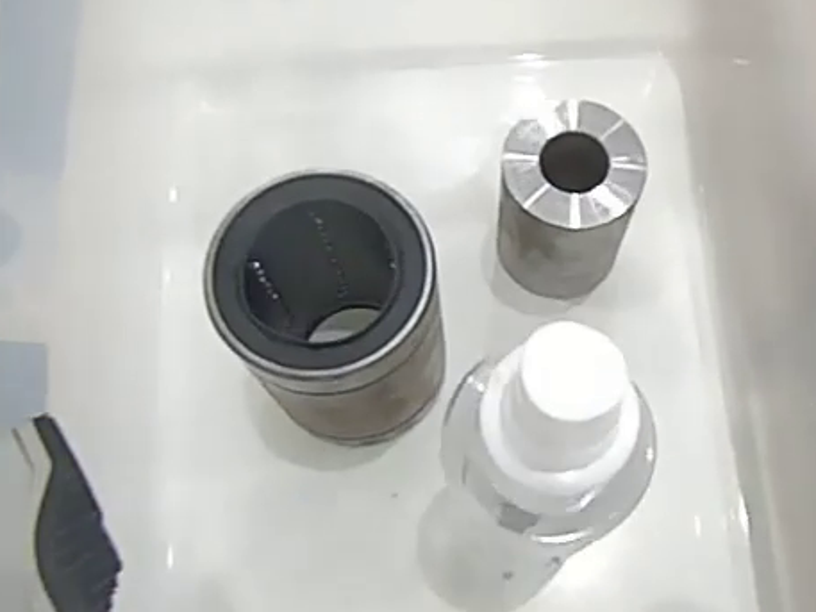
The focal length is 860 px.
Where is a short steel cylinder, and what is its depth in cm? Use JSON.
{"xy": [324, 270], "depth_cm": 21.7}
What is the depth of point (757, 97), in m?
0.237
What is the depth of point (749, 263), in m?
0.256
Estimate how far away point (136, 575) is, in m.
0.235
